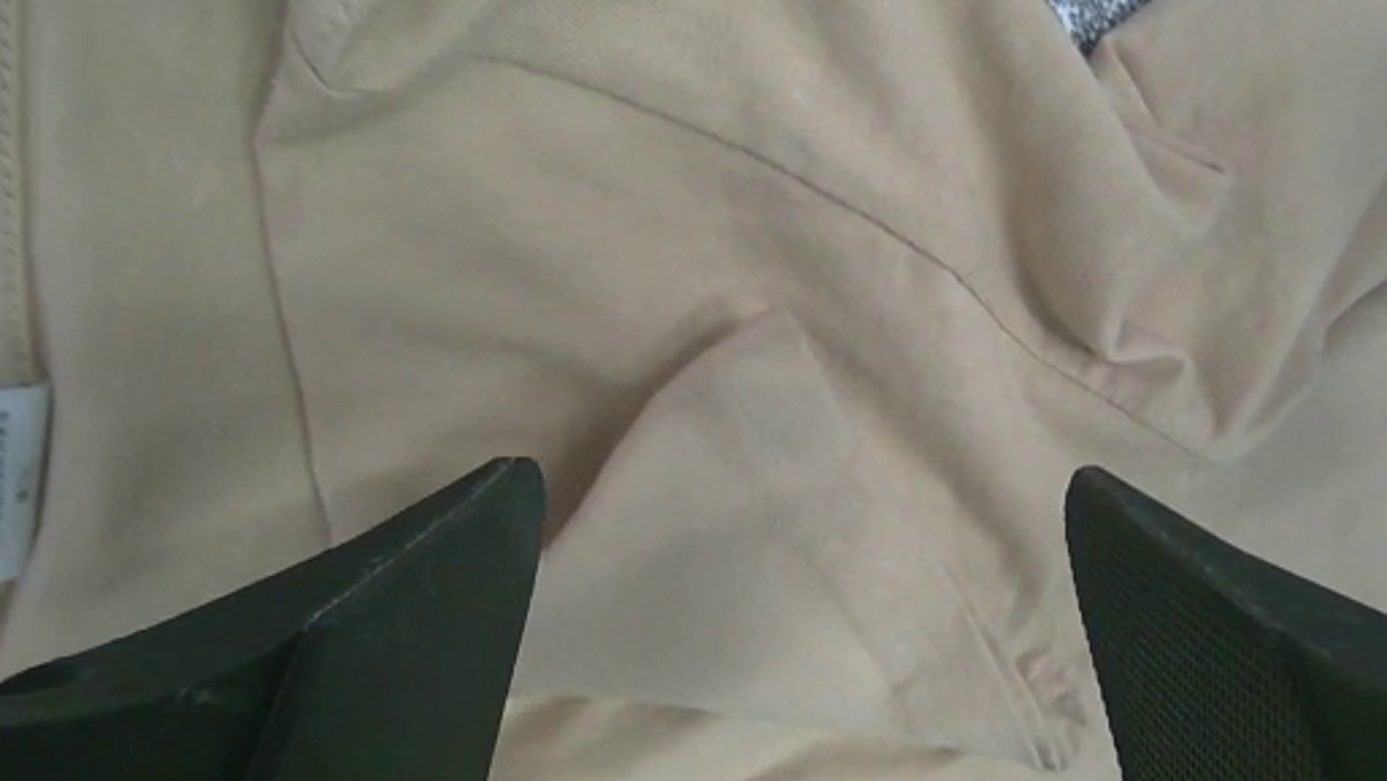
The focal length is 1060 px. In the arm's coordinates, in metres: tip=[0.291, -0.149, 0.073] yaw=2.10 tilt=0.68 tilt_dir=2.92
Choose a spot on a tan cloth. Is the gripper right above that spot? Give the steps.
Tan cloth: at (523, 85)
Going straight down, the gripper lands at: (678, 376)
Error right in the image ≈ -0.020 m
Error up in the image ≈ 0.050 m
Image right, in the arm's axes = (cos(yaw), sin(yaw)) = (cos(2.10), sin(2.10)) = (-0.505, 0.863)
Image up, in the arm's axes = (-sin(yaw), cos(yaw)) = (-0.863, -0.505)
Move = error right * image right + error up * image up = -0.020 * (-0.505, 0.863) + 0.050 * (-0.863, -0.505) = (-0.033, -0.043) m
Target = tip + move = (0.291, -0.149) + (-0.033, -0.043) = (0.258, -0.192) m
Distance to move = sqrt((-0.033)^2 + (-0.043)^2) = 0.054 m
Lined up (within 0.02 m)? 0.054 >= 0.02, so no
